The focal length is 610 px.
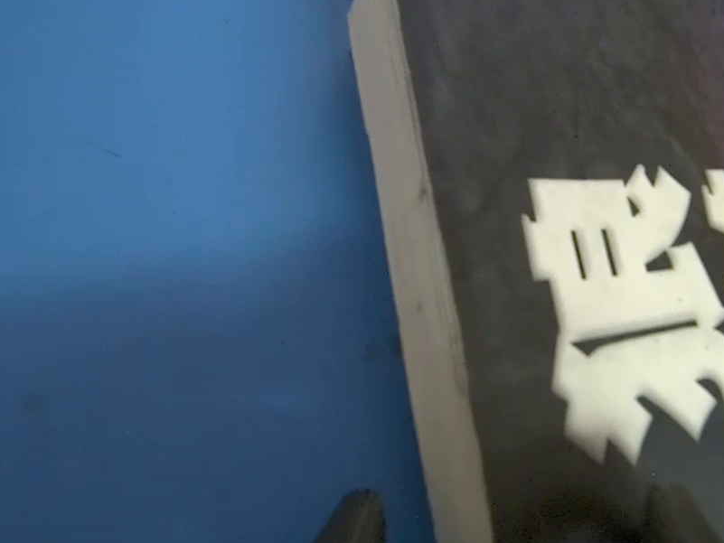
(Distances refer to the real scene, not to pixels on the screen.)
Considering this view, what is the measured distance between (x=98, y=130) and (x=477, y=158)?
76 mm

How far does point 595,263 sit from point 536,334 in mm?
18

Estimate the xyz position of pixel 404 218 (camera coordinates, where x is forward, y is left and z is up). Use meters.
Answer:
(0.102, -0.008, 0.009)

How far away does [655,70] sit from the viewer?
118 mm

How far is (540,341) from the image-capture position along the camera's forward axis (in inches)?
3.59

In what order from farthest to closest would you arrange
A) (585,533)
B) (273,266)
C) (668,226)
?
(273,266) > (668,226) > (585,533)

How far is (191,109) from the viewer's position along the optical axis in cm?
13.5

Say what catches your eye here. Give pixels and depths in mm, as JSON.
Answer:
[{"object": "black wolf-cover book", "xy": [702, 254], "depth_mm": 108}]

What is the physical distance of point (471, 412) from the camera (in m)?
0.086

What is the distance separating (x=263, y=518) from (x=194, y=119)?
2.88 inches

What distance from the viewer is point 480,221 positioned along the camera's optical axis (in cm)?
9.4

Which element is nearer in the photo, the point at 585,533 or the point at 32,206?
the point at 585,533

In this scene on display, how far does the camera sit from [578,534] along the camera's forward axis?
0.280 feet

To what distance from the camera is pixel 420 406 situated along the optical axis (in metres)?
0.101

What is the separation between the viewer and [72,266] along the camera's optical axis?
4.73 inches

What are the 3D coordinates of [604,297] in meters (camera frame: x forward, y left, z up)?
(0.097, -0.040, -0.004)

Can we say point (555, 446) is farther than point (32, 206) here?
No

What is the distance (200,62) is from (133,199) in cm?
3.3
